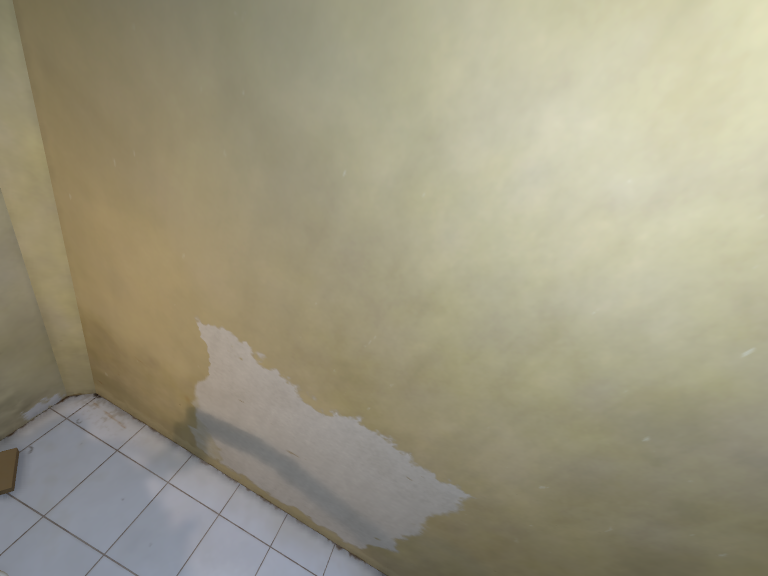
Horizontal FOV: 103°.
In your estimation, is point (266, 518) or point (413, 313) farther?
point (266, 518)

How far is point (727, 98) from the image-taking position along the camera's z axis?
418mm

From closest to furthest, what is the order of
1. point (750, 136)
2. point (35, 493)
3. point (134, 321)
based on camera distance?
point (750, 136)
point (134, 321)
point (35, 493)

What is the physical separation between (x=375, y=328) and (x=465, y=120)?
0.517 metres

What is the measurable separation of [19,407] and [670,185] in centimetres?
236.9

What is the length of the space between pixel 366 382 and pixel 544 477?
0.586 meters

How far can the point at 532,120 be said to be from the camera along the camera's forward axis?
496mm

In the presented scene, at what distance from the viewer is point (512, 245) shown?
60.1cm

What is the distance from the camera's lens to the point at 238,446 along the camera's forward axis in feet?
4.673

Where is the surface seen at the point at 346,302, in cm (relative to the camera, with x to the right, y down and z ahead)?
(-9.8, 3.8, 80.2)

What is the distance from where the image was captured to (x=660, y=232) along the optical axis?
516 mm

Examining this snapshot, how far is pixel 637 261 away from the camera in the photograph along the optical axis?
0.547 meters

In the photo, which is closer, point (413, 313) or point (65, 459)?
point (413, 313)

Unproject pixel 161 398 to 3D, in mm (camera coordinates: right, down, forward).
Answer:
(-1042, 517, 1430)

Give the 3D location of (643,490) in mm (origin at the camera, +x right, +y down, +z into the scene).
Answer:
(679, 530, 799)

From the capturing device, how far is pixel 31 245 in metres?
1.034

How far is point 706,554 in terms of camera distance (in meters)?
0.840

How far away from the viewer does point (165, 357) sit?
123.3cm

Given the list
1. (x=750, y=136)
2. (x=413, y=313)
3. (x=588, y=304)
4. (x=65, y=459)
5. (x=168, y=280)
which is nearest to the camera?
(x=750, y=136)

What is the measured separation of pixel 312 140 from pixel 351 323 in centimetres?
45.3

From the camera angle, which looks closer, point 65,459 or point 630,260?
point 630,260

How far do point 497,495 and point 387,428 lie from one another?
1.378 ft

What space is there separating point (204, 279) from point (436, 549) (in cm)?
143.8
